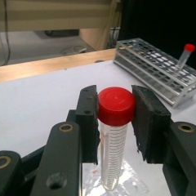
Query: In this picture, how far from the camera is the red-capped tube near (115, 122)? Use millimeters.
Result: 96 millimeters
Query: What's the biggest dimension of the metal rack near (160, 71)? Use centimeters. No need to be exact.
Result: 25 centimeters
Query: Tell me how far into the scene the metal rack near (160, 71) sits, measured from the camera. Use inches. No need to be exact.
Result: 19 inches
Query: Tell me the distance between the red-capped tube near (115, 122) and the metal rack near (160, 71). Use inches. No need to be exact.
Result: 17 inches
